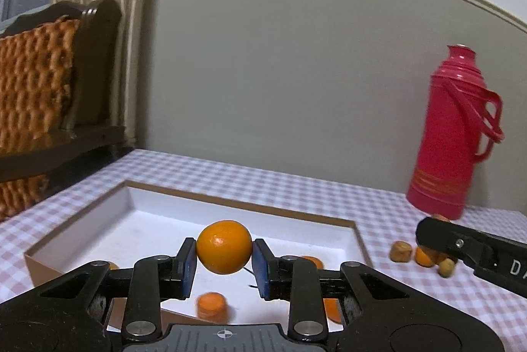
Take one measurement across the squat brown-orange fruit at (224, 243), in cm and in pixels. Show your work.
Real size ≈ 2.8 cm
Edge pixels: (224, 220), (224, 274)
Size in pixels = 274 − 220 = 54 px
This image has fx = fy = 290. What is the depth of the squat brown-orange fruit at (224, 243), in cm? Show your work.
Depth = focal length × real size / size in pixels = 290 × 2.8 / 54 = 15.0 cm
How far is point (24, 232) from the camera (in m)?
0.307
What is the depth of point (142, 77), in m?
0.716
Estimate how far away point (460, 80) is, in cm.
38.9
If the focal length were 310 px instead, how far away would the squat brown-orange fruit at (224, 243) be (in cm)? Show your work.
Depth = focal length × real size / size in pixels = 310 × 2.8 / 54 = 16.1 cm
